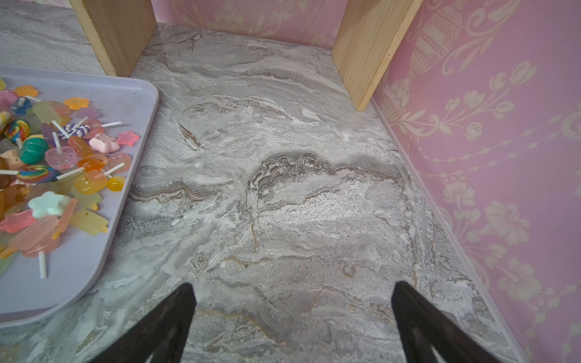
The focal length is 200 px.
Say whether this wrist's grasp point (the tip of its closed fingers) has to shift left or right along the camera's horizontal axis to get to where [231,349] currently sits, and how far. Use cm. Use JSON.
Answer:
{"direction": "left", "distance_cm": 4.6}

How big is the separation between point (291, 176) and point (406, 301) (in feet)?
0.631

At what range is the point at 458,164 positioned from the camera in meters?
0.315

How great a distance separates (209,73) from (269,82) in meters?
0.104

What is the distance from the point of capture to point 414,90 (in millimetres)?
392

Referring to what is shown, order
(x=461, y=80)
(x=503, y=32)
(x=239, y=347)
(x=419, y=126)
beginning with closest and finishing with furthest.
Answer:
(x=239, y=347)
(x=503, y=32)
(x=461, y=80)
(x=419, y=126)

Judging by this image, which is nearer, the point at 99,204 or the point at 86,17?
the point at 99,204

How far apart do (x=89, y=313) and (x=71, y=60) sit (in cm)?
34.4

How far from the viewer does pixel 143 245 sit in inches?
7.31

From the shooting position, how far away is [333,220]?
240 mm

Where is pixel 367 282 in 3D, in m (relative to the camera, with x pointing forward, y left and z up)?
(0.207, -0.078, -0.099)

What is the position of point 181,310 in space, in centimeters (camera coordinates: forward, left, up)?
(8.6, 4.6, -5.2)

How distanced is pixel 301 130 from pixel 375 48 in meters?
0.171

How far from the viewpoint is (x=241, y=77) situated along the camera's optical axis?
365 millimetres

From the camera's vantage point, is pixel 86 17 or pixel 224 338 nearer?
pixel 224 338

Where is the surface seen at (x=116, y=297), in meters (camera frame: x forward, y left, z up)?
(0.161, 0.139, -0.088)

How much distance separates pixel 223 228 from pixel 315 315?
116mm

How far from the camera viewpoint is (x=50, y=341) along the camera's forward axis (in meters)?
0.141

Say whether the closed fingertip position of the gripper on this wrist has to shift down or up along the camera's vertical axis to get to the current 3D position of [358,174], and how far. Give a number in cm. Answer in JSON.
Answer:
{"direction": "up", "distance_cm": 5.6}

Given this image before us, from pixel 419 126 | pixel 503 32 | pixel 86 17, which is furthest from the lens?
pixel 419 126

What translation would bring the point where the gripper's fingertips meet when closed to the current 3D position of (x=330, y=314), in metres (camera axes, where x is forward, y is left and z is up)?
(0.090, -0.035, -0.065)

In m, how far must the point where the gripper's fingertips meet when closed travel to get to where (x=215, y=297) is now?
0.112

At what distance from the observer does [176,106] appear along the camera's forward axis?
0.291 meters

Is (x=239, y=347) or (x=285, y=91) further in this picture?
(x=285, y=91)

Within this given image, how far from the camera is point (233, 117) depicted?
0.302 meters

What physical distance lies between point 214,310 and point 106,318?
7.7cm

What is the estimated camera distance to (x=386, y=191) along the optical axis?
28.2 cm
